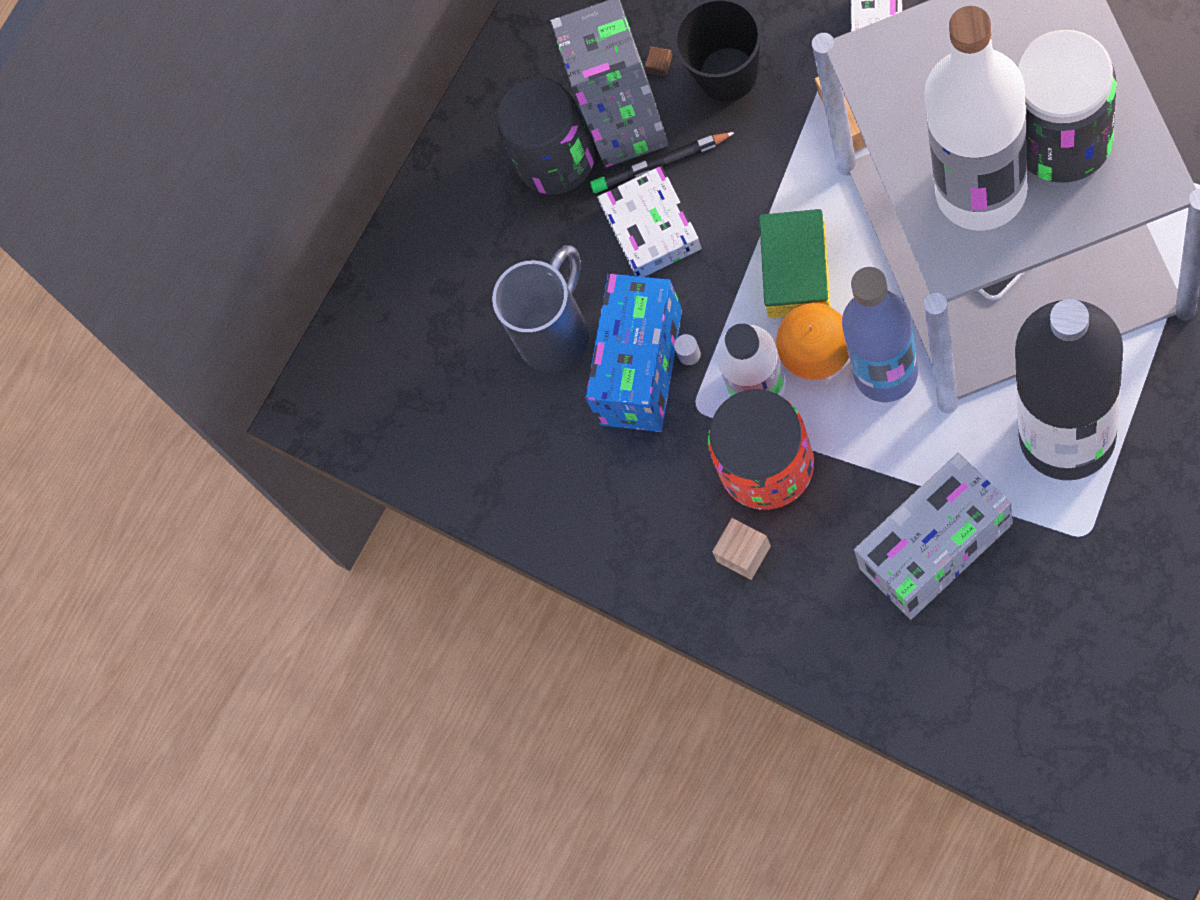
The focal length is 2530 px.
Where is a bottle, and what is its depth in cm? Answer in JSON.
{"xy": [1068, 388], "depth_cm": 206.5}
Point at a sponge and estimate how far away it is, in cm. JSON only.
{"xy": [794, 260], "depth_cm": 235.9}
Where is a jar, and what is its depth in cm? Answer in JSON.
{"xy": [1067, 105], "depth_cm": 197.7}
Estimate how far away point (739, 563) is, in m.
2.286
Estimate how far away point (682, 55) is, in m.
2.407
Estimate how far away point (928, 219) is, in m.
2.108
